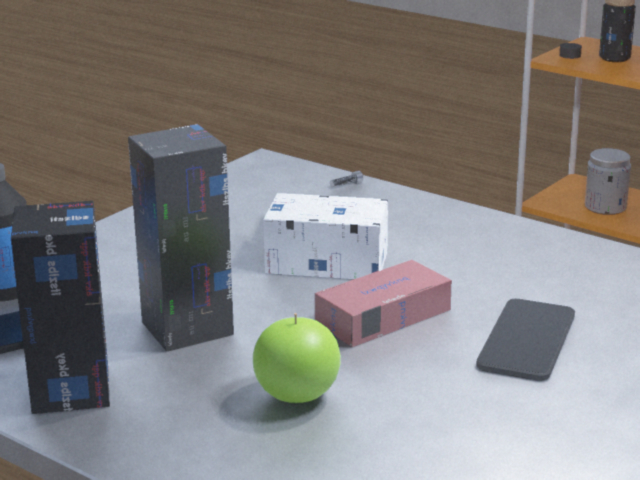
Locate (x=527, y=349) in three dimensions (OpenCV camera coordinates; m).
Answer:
(0.201, 0.106, 1.232)

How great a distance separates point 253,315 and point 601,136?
2.822 m

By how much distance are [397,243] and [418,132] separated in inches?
100.39

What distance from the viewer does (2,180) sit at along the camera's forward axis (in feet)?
4.342

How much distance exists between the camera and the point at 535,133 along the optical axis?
3978 millimetres

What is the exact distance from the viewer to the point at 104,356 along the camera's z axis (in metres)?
1.136

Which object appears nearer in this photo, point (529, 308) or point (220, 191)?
point (220, 191)

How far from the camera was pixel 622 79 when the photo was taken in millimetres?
2392

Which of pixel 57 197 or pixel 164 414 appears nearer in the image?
pixel 164 414

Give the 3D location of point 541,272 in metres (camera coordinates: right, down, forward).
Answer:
(0.245, 0.036, 1.405)

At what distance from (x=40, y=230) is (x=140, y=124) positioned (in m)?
3.040

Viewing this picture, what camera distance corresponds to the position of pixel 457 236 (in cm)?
149.5

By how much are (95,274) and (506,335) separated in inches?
16.34

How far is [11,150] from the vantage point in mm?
3878

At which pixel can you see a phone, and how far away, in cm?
[526, 339], 125.0 cm

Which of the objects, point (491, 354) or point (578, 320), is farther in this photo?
point (578, 320)

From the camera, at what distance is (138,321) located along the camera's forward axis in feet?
4.292

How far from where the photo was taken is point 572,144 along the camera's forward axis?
108.76 inches
